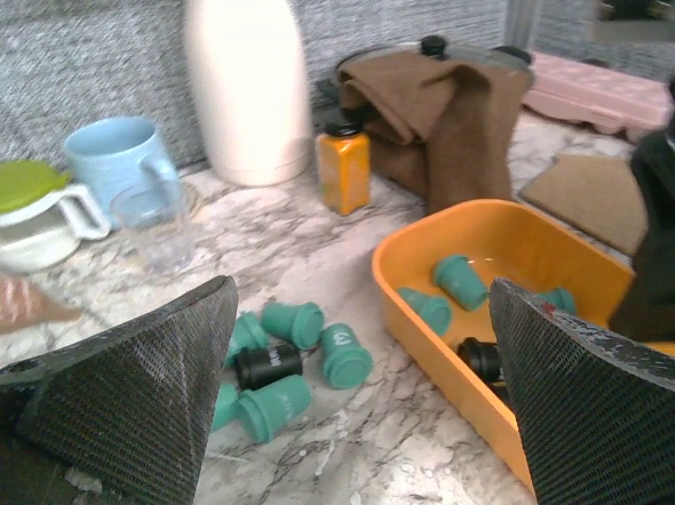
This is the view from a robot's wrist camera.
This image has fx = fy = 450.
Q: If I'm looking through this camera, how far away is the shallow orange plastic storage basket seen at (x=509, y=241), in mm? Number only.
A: 408
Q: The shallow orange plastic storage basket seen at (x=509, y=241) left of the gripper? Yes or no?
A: No.
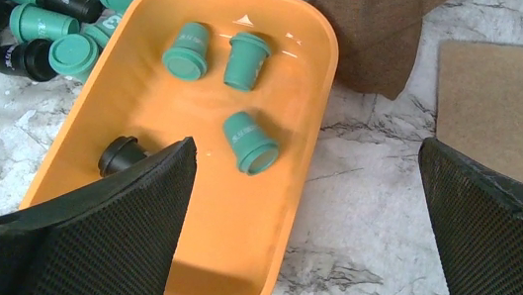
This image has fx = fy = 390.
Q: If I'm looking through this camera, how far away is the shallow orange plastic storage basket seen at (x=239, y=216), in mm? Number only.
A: 299
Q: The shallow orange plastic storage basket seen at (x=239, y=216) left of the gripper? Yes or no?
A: Yes.
